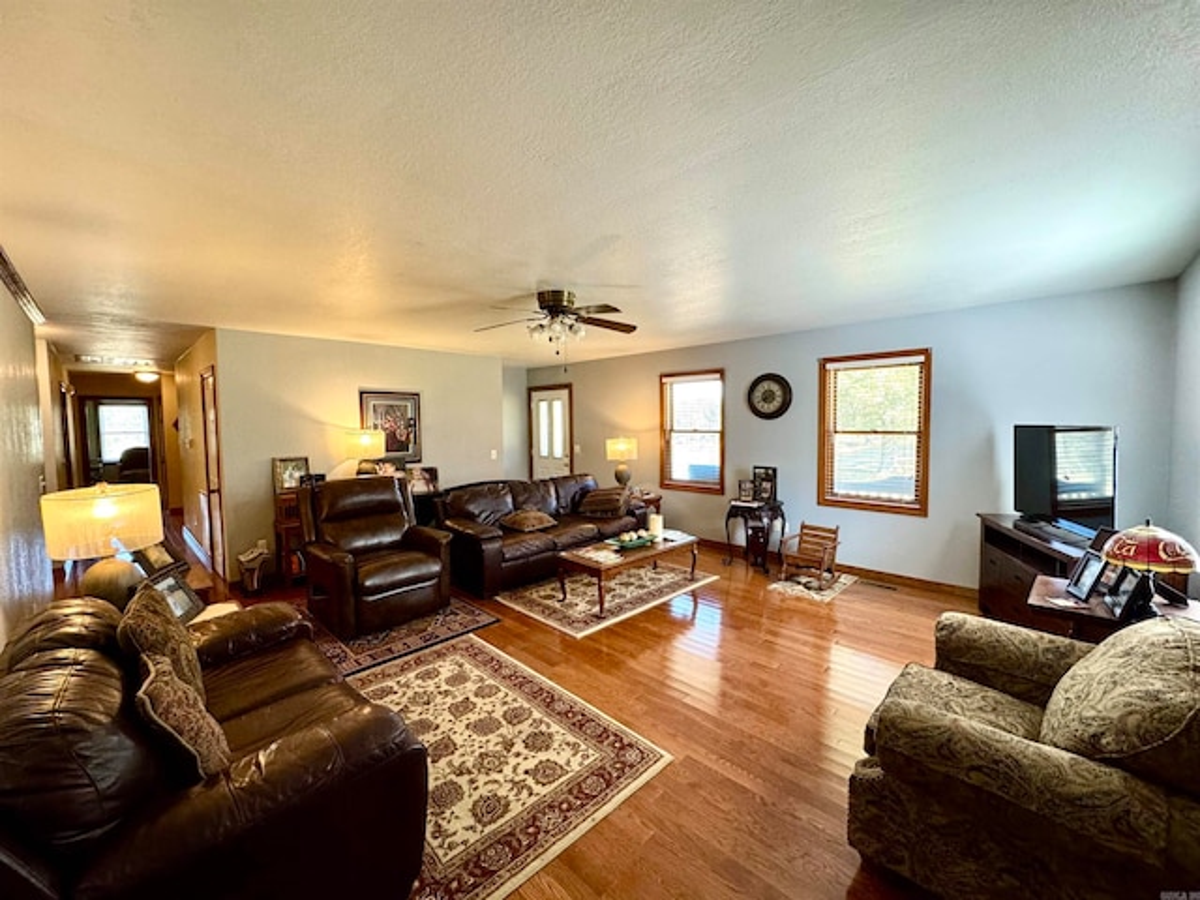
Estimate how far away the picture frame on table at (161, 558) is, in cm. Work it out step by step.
Edges: (134, 563), (184, 558)
Real size: about 28.7 cm
Size in the image = sqrt((184 - 134)^2 + (563 - 558)^2) = 50 px
Focal length: about 480 px
Depth = focal length * real size / size in the image = 480 * 28.7 / 50 = 275.5 cm
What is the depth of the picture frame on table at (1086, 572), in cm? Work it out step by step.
Edges: (1098, 552), (1075, 598)
Real size: about 23.5 cm
Size in the image = sqrt((1098 - 1075)^2 + (598 - 552)^2) = 51 px
Depth = focal length * real size / size in the image = 480 * 23.5 / 51 = 221.2 cm
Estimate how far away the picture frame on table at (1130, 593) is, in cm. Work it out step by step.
Edges: (1127, 568), (1127, 625)
Real size: about 23.2 cm
Size in the image = 625 - 568 = 57 px
Depth = focal length * real size / size in the image = 480 * 23.2 / 57 = 195.4 cm
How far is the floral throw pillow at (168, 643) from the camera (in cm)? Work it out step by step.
Edges: (129, 601), (203, 701)
Real size: about 42.2 cm
Size in the image = sqrt((203 - 129)^2 + (701 - 601)^2) = 124 px
Depth = focal length * real size / size in the image = 480 * 42.2 / 124 = 163.4 cm
